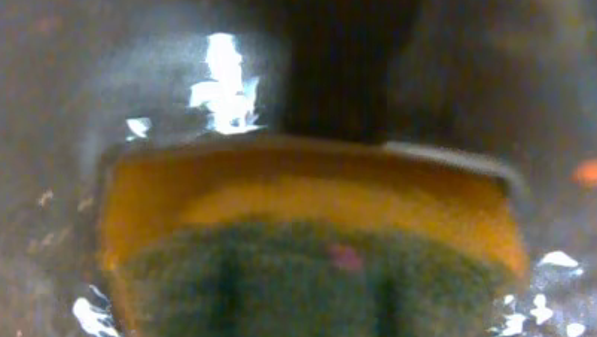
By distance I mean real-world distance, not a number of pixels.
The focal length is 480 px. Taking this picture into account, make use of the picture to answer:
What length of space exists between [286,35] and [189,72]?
16 millimetres

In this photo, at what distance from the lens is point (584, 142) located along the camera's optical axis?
78mm

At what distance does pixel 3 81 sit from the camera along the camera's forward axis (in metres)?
0.07

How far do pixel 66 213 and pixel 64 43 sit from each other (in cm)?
2.9

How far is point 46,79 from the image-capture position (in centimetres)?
7.4

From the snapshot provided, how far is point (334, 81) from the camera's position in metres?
0.07

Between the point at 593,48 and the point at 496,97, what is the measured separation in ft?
0.05

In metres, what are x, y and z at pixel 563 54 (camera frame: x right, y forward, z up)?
(0.039, 0.073, 0.017)

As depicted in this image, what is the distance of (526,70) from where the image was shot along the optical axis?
0.243 ft

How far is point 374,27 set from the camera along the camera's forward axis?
72 mm

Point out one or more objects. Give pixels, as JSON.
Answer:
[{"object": "sponge", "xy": [314, 307]}]

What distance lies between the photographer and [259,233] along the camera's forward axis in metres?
0.08

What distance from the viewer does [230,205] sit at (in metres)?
0.08

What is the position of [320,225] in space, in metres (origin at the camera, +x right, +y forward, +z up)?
(0.004, 0.076, -0.009)
